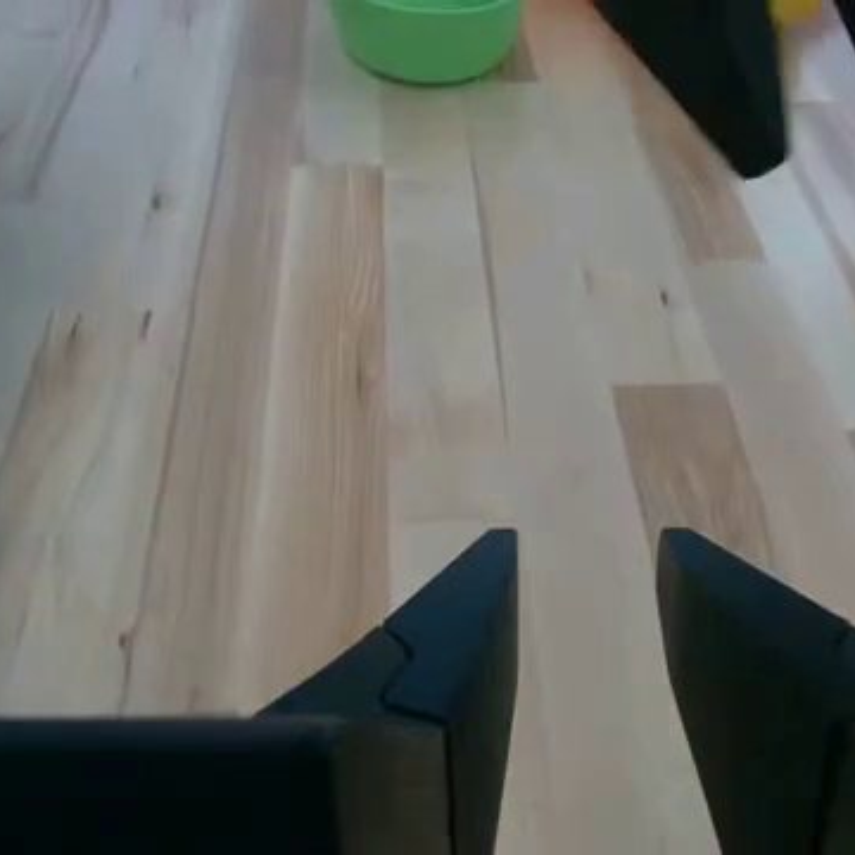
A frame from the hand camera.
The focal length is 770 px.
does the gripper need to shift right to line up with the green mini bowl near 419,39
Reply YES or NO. NO
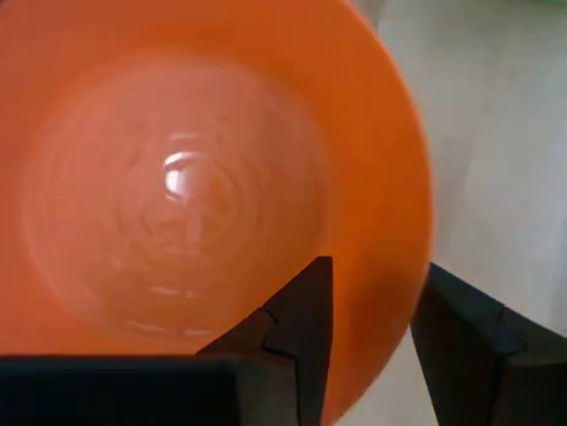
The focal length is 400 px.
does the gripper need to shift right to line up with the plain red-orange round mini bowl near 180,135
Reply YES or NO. NO
